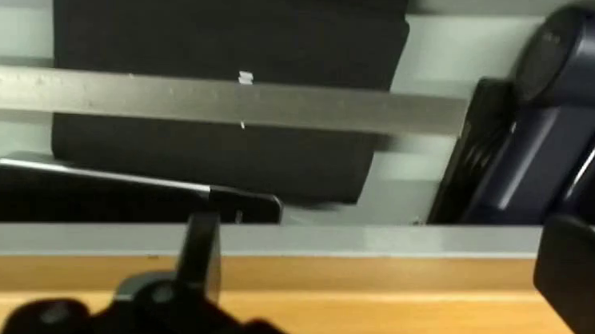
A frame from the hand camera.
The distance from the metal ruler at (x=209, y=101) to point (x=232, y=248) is 90 mm.
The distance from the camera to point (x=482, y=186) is 397 mm.
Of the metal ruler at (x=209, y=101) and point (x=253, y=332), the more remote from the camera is the metal ruler at (x=209, y=101).
